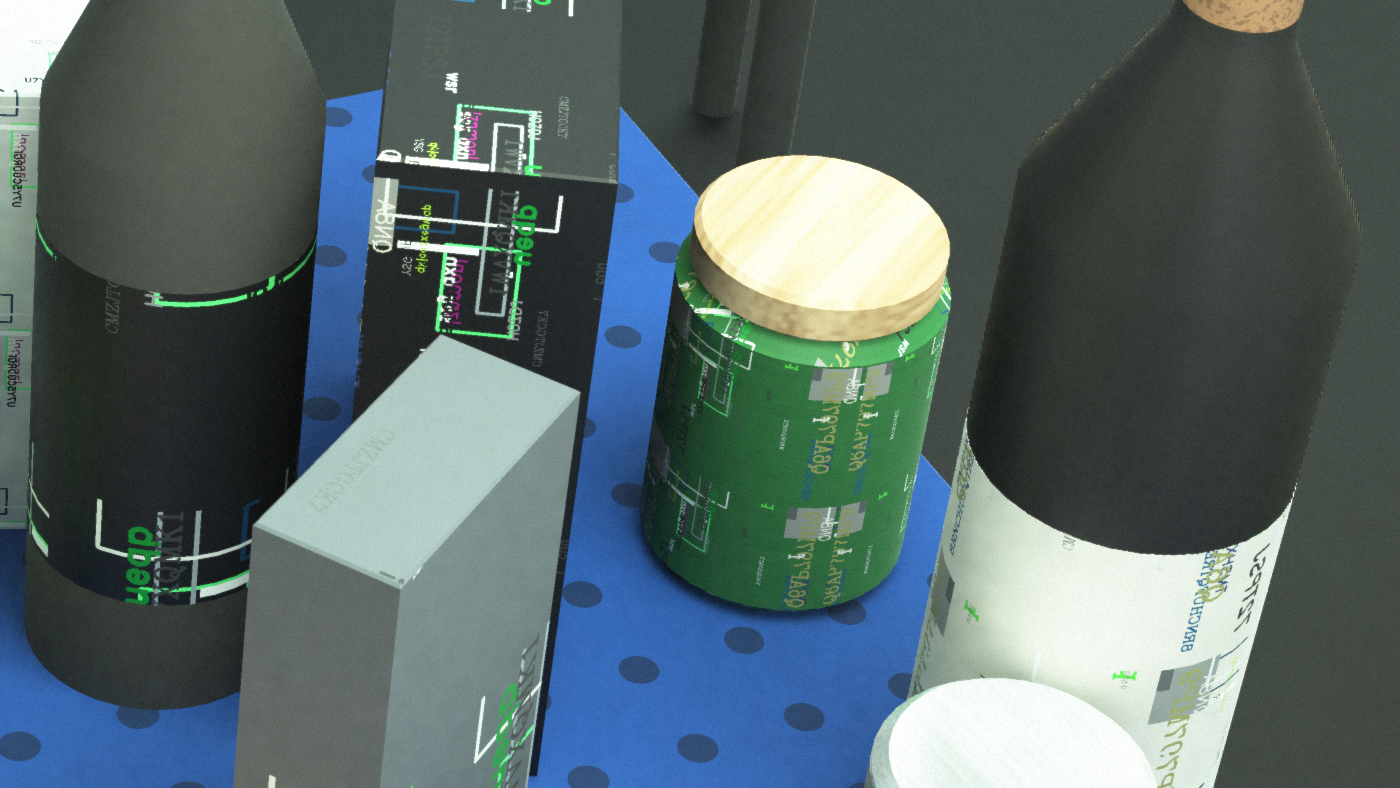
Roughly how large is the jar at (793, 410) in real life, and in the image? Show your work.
Real size ≈ 13.7 cm
Opposite edges: (764, 609), (832, 158)
Size in pixels = √((832 − 764)² + (609 − 158)²) = 456 px
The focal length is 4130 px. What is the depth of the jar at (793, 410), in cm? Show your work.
Distance from the camera = focal length × real size / size in pixels = 4130 × 13.7 / 456 = 124.1 cm
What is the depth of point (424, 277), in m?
1.07
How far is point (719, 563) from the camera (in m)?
1.24
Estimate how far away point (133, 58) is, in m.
1.07
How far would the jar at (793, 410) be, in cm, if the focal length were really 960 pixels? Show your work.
Distance from the camera = focal length × real size / size in pixels = 960 × 13.7 / 456 = 28.8 cm
